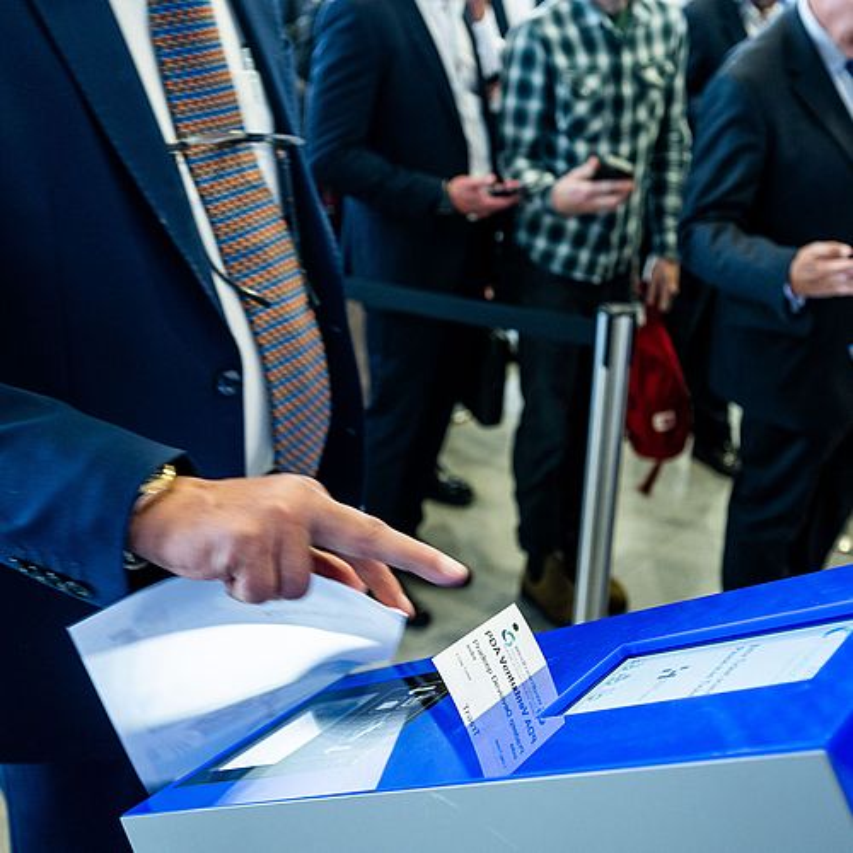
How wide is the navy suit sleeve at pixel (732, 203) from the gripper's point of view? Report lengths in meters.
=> 0.16 m wide.
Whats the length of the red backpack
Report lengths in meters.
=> My estimate is 0.47 m.
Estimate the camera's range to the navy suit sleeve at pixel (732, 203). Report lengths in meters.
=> The camera is 3.56 m from the navy suit sleeve at pixel (732, 203).
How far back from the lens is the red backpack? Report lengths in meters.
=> 4.16 m, roughly.
